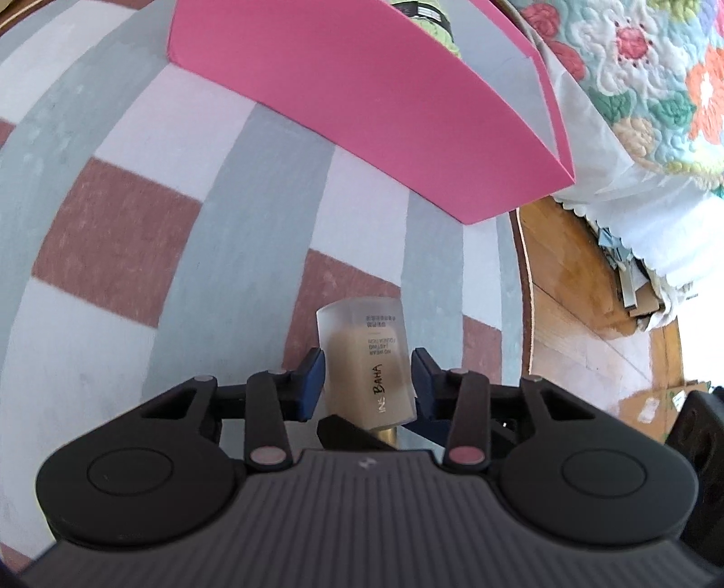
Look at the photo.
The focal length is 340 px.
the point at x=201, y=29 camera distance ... 141 millimeters
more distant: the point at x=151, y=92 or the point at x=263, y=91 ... the point at x=263, y=91
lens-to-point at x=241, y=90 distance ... 188 millimeters
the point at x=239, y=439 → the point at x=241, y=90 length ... 207 millimeters
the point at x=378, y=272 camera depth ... 216 millimeters
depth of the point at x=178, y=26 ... 136 millimeters
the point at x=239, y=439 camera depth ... 134 millimeters
